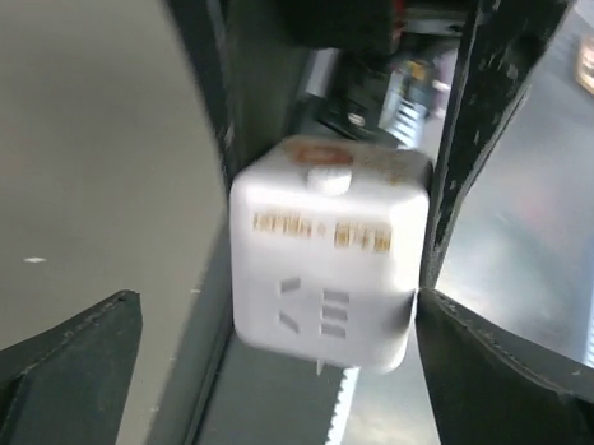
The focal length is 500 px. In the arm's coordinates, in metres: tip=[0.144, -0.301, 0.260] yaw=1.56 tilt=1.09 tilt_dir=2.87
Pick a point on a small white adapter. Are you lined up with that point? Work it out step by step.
Small white adapter: at (330, 212)
Going straight down, the gripper lands at: (273, 302)
Offset right in the image ≈ 0.005 m
Offset up in the image ≈ 0.023 m
Image right, in the arm's axes = (cos(yaw), sin(yaw)) = (cos(1.56), sin(1.56)) = (0.011, 1.000)
Image up, in the arm's axes = (-sin(yaw), cos(yaw)) = (-1.000, 0.011)
Move = offset right * image right + offset up * image up = 0.005 * (0.011, 1.000) + 0.023 * (-1.000, 0.011) = (-0.023, 0.005) m
Target = tip + move = (0.144, -0.301) + (-0.023, 0.005) = (0.121, -0.296) m
Length of the move = sqrt((-0.023)^2 + 0.005^2) = 0.024 m
Lined up (within 0.02 m)? 0.024 >= 0.02, so no
